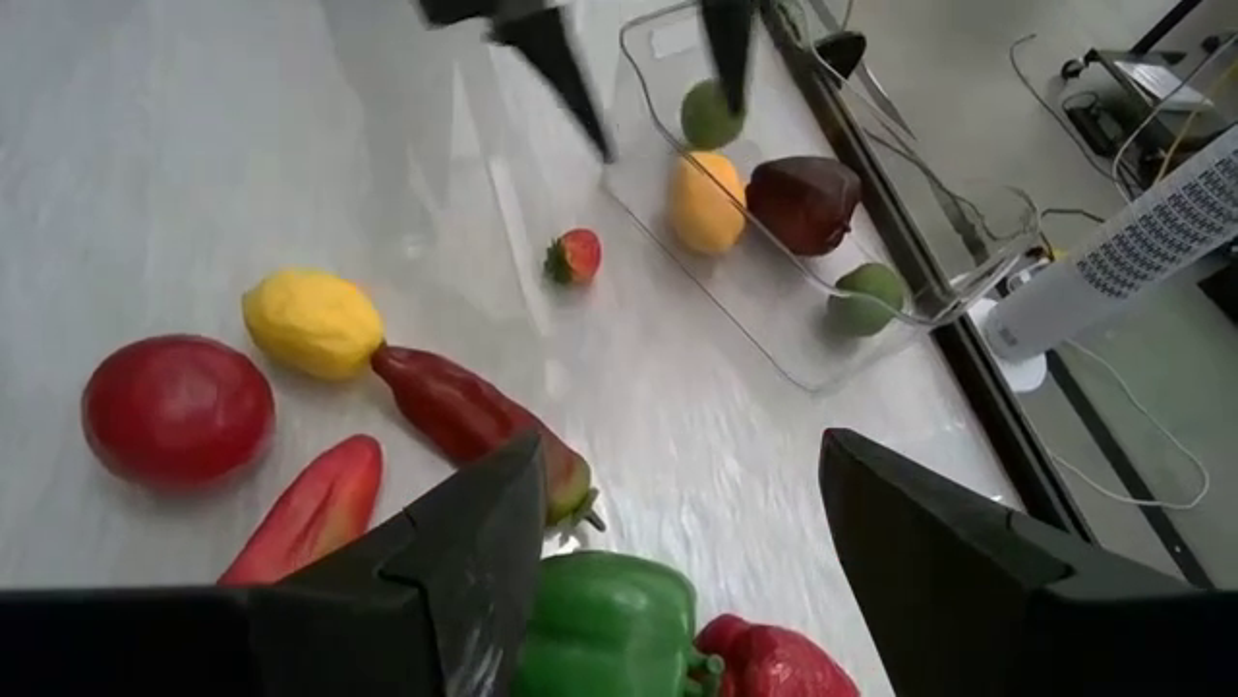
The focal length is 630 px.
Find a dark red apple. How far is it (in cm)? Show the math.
Location: (178, 399)
Edge pixels: (177, 335), (177, 488)
Span in the image = 488 - 335 = 153 px
Real span ≈ 6.2 cm
Depth = focal length · real span / span in the image = 630 · 6.2 / 153 = 25.5 cm
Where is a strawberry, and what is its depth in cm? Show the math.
Location: (573, 254)
Edge pixels: (546, 256), (600, 256)
Span in the image = 600 - 546 = 54 px
Real span ≈ 3.4 cm
Depth = focal length · real span / span in the image = 630 · 3.4 / 54 = 39.7 cm
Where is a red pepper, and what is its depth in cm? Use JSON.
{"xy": [316, 521], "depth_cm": 26.3}
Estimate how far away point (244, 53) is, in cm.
43.0
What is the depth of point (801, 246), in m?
0.449
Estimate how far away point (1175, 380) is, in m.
1.902
